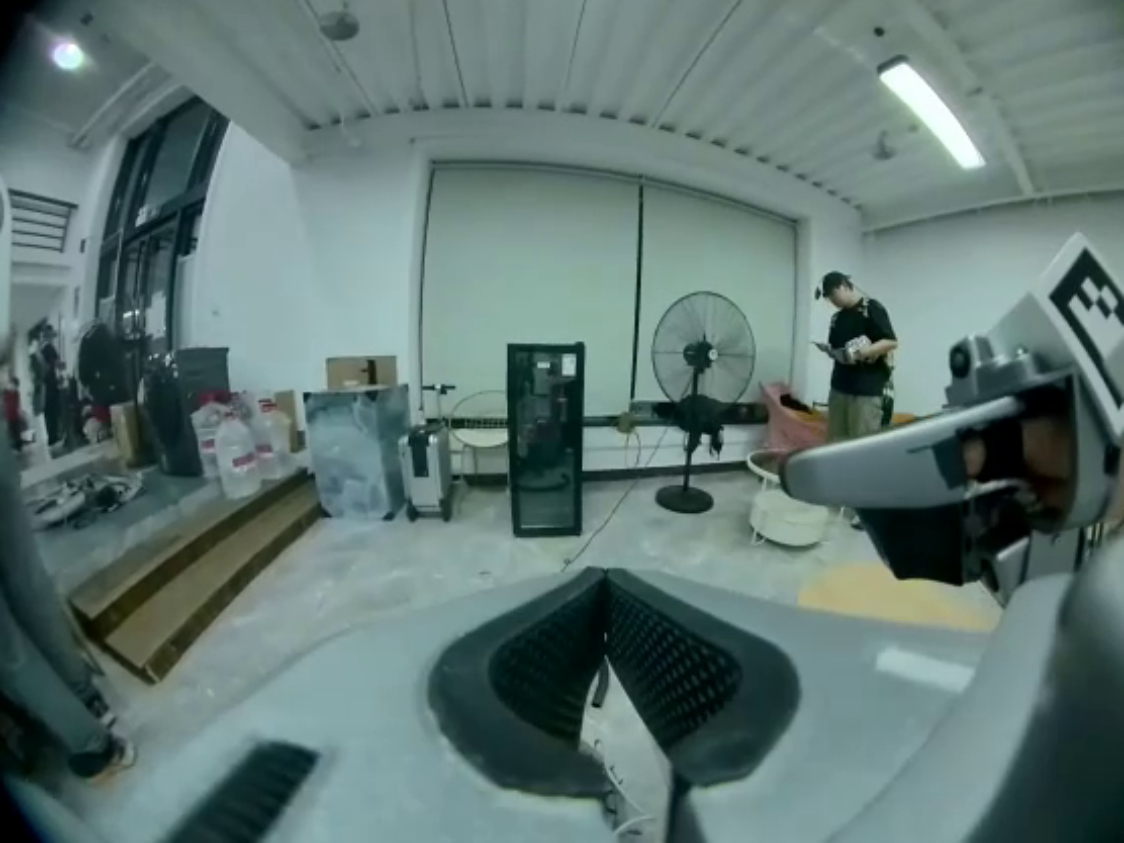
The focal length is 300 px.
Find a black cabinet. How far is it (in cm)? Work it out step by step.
Pixel: (544, 437)
Endpoints: (508, 439), (581, 439)
Size in the image = 581 − 508 = 73 px
Physical size ≈ 37.9 cm
Depth = focal length × physical size ÷ size in the image = 300 × 37.9 ÷ 73 = 155.8 cm
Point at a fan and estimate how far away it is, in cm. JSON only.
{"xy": [706, 346], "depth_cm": 192.5}
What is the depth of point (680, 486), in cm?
232.3
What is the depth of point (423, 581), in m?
1.199
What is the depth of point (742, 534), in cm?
167.4
